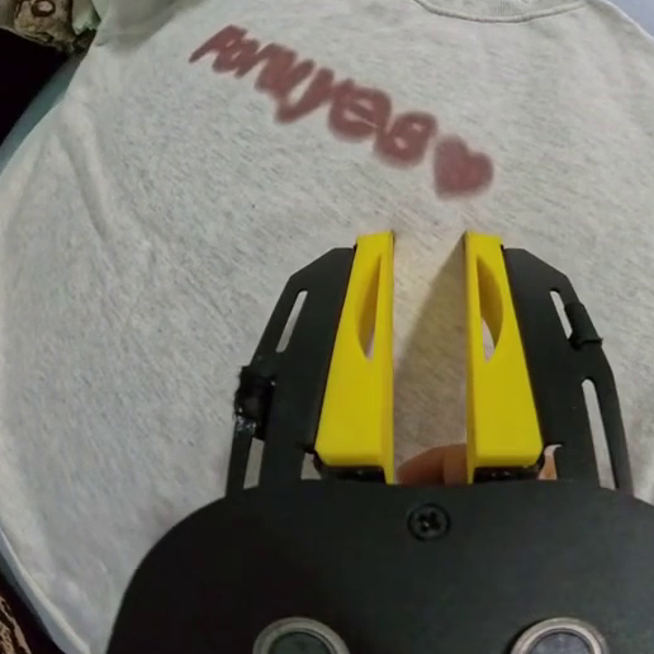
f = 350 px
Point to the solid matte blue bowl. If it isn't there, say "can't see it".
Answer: can't see it
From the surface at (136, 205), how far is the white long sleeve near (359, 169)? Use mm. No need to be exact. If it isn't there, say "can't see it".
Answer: Estimated: 229 mm.
